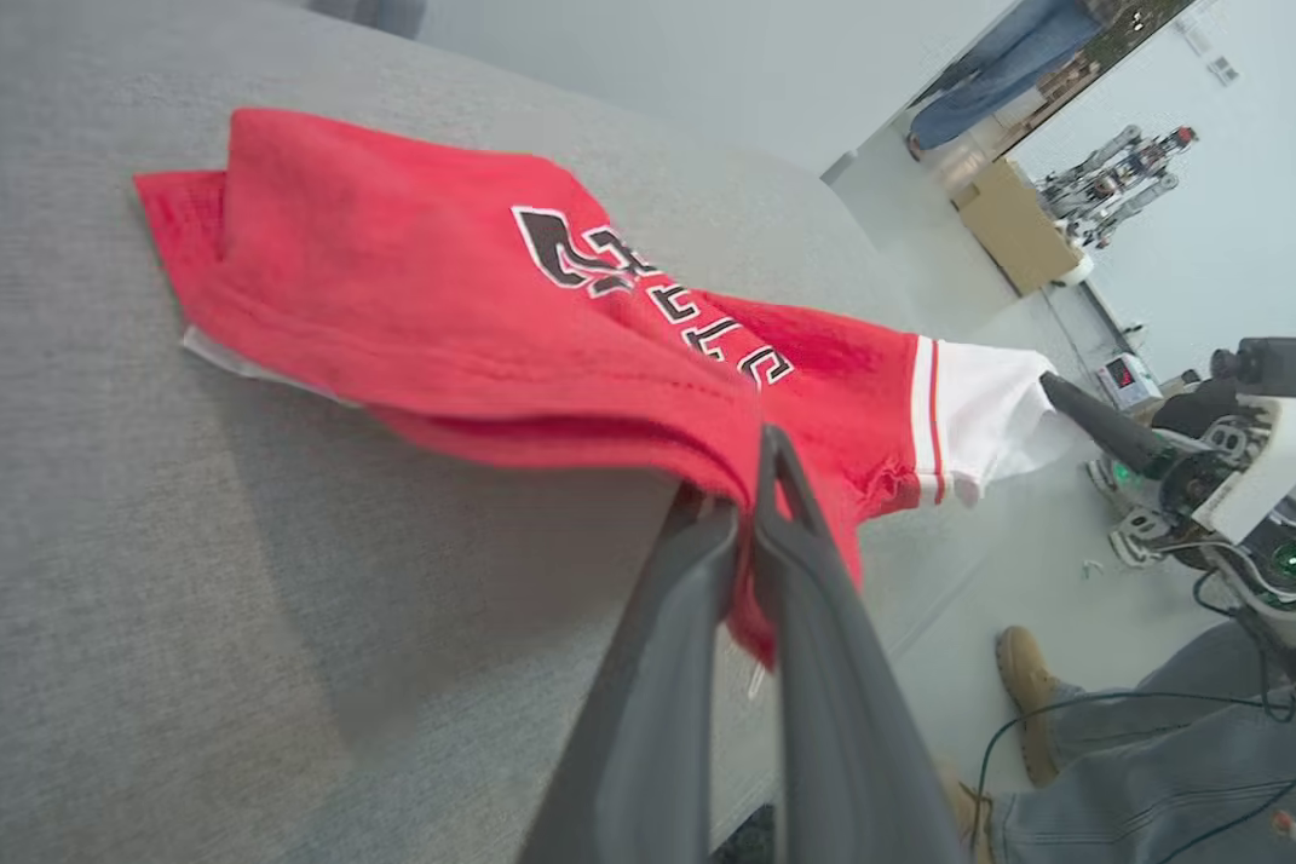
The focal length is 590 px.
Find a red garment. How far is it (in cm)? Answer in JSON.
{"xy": [405, 269], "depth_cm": 19.3}
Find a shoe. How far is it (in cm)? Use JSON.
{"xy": [1030, 683], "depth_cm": 110.3}
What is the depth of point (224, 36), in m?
0.27
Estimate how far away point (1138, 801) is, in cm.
65.9
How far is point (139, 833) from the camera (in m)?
0.15
